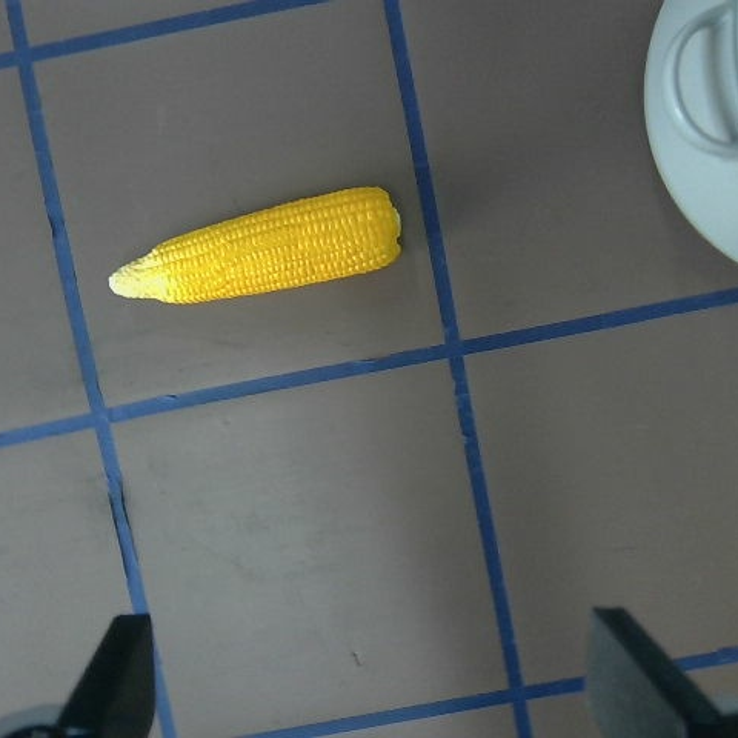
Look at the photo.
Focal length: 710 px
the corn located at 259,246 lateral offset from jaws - Left 1.7 inches
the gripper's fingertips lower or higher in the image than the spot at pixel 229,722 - Higher
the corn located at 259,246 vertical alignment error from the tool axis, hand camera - Up 4.1 inches
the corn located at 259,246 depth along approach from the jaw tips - 10.7 inches
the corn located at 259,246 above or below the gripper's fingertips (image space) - Above
